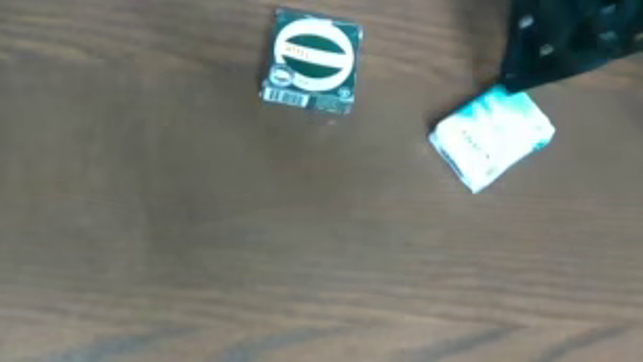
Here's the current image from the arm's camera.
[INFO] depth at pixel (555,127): 53 centimetres
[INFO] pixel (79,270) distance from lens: 42 centimetres
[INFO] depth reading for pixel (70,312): 41 centimetres
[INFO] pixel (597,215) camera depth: 51 centimetres
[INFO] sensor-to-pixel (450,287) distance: 47 centimetres
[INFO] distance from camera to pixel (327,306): 45 centimetres
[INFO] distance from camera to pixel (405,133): 50 centimetres
